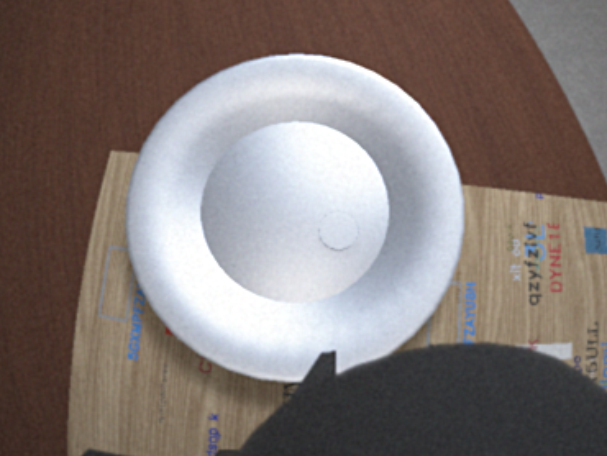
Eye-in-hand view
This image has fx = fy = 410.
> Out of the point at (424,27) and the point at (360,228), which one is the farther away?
point at (424,27)
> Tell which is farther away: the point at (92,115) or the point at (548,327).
point at (92,115)
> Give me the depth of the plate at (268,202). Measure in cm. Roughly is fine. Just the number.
26
